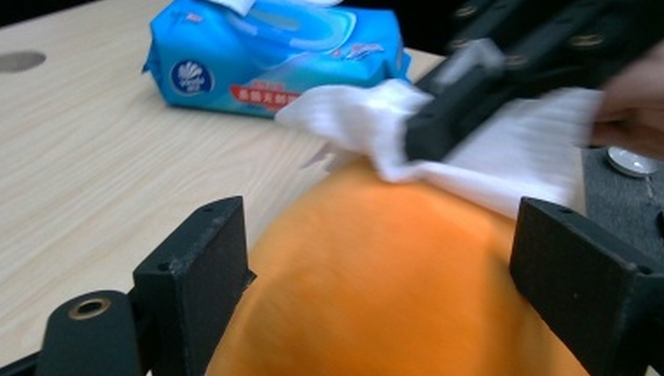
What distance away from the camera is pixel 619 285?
0.064 m

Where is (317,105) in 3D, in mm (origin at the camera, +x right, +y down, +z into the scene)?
(-5, -29, 137)

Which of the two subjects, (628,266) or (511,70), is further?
(511,70)

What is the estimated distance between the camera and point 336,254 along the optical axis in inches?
4.60

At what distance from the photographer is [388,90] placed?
0.131 meters

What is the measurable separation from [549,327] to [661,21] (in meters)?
0.121

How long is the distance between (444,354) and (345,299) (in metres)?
0.031

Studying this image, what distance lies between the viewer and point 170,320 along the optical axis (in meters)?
0.066

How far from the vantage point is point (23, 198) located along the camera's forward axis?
9.54 inches

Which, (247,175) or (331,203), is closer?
(331,203)

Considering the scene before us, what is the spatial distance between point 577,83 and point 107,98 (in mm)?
350

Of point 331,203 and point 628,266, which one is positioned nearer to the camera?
point 628,266

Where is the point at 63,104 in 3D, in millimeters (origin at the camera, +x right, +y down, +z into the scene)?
(-225, -70, 326)

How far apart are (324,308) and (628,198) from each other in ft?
5.082

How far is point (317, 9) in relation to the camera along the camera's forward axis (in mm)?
351

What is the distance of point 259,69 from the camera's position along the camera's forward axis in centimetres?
29.1

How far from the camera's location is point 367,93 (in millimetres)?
130

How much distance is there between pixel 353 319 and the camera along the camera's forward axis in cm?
10.7

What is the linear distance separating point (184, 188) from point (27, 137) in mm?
138

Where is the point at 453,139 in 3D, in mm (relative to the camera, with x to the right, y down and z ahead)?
(43, -17, 134)

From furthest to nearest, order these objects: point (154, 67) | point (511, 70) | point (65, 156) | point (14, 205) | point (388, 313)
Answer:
1. point (154, 67)
2. point (65, 156)
3. point (14, 205)
4. point (511, 70)
5. point (388, 313)

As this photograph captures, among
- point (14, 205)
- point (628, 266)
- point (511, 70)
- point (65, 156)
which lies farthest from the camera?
point (65, 156)

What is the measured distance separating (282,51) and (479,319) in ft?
0.829
